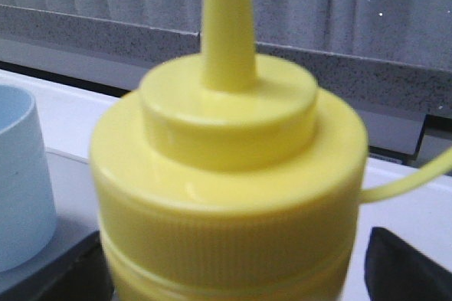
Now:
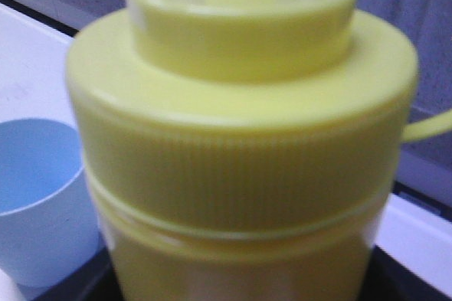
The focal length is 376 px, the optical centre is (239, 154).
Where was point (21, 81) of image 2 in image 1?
out of view
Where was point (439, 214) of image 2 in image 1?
[401, 163]
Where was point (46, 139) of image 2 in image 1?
out of view
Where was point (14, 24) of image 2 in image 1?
out of view
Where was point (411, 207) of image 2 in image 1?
[373, 160]
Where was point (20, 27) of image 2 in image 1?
out of view
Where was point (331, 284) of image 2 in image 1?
on the gripper
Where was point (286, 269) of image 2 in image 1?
on the gripper
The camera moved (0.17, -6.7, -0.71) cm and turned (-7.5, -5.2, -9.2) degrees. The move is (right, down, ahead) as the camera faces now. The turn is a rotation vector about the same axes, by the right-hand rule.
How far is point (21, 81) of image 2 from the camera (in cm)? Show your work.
Same point in image 1: out of view, so can't triangulate
Depth by eye ≈ 47.4 cm
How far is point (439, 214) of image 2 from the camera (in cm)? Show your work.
Same point in image 1: (401, 163)
Lens distortion: small
Corrected for the turn = (401, 163) rotated by (7.5, 5.2, 9.2) degrees = (444, 143)
Shift in y = 143 − 214 = -71 px
Pixels from centre = 143 − 154 = -11 px
Depth = (focal length × move down − pixels from centre × move ahead) ÷ shift = (376 × (-6.7) − (-11) × (-0.71)) ÷ (-71) = (-2519.2 − 7.81) ÷ (-71) = -2527.01 ÷ (-71) = 35.6 cm
